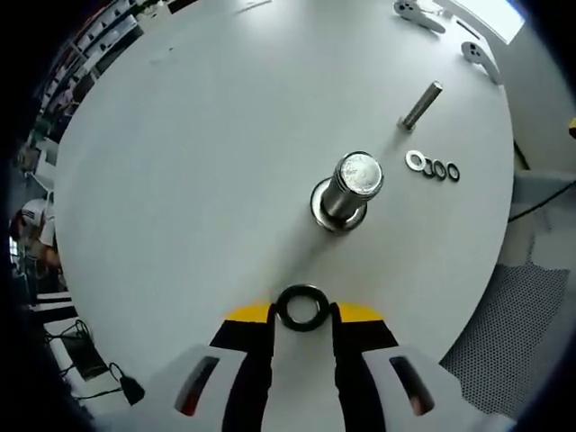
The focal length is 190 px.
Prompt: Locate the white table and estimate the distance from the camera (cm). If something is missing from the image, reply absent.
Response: (179, 181), 14 cm

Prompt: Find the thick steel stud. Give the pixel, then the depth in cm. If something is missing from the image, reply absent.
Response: (348, 186), 7 cm

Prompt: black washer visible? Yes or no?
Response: yes

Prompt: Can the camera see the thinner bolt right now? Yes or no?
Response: yes

